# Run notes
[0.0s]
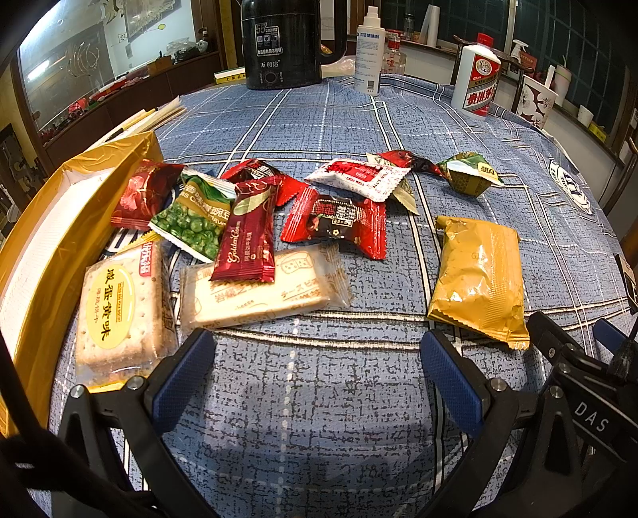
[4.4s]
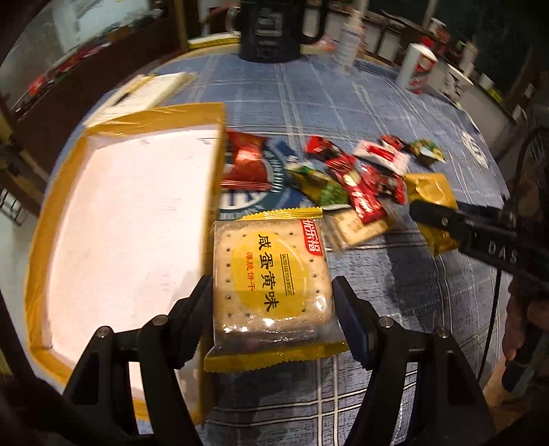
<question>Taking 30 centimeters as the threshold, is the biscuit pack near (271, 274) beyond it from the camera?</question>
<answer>No</answer>
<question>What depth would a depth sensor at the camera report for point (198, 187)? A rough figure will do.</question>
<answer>21 centimeters</answer>
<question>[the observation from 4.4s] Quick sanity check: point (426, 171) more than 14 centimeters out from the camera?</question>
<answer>Yes</answer>
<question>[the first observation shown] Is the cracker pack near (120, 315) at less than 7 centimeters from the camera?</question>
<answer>No</answer>
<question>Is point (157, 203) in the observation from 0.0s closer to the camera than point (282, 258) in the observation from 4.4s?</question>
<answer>No</answer>
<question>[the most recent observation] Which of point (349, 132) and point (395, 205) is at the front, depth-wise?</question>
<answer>Point (395, 205)</answer>
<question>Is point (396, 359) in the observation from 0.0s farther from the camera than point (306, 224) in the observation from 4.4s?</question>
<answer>No</answer>
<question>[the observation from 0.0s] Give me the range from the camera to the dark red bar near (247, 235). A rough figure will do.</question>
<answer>13 centimeters</answer>
